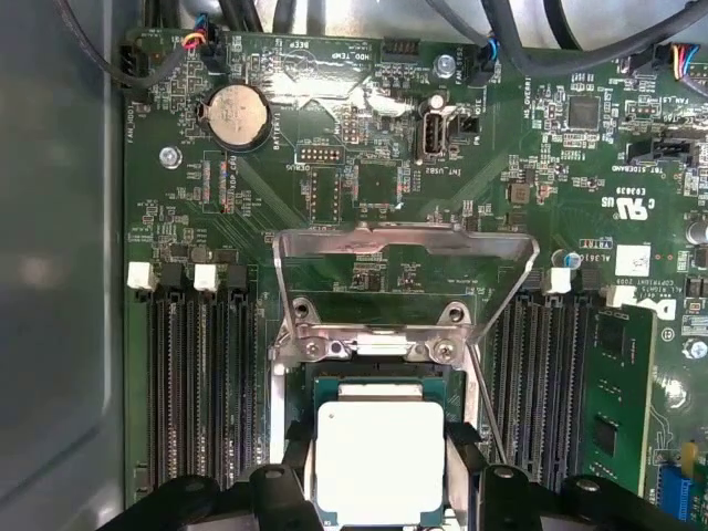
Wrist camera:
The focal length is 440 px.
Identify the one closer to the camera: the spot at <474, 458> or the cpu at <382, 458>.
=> the spot at <474, 458>
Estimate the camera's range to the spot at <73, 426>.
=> 13.2cm
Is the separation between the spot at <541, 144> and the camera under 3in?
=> no
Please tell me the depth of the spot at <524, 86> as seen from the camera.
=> 15.7cm
